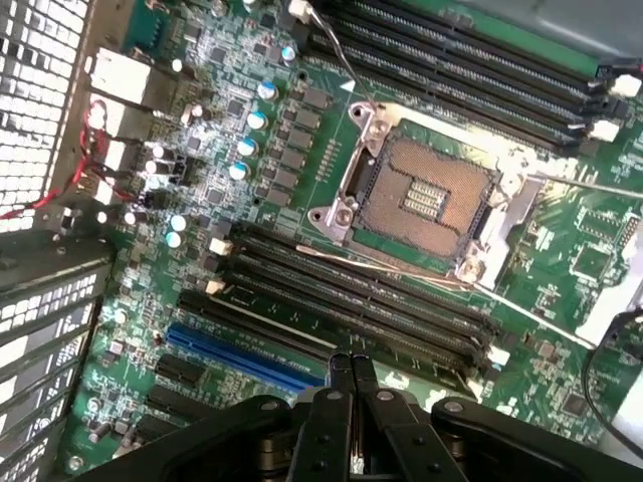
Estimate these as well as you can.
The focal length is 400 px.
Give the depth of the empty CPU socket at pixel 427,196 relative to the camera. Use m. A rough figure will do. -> That's 0.20 m.
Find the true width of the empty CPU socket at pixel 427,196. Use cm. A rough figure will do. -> Something like 6 cm.
